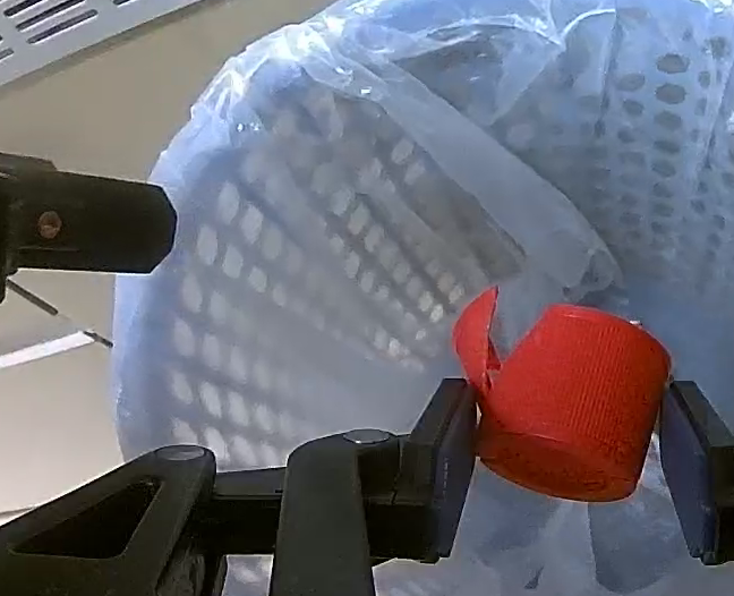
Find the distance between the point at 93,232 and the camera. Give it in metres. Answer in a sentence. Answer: Looking through the camera, the point at 93,232 is about 0.142 m away.
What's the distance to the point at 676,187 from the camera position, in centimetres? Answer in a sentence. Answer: The camera sees the point at 676,187 at a depth of 29.3 cm.
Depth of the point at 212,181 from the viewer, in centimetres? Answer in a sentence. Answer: In this image, the depth of the point at 212,181 is roughly 27.1 cm.
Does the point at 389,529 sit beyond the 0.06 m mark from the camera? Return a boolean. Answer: True
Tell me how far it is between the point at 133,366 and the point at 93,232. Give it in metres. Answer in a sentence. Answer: As the crow flies, the point at 133,366 to the point at 93,232 is 0.115 m.
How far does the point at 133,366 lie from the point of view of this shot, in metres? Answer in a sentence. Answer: From where the picture was taken, the point at 133,366 is about 0.251 m away.
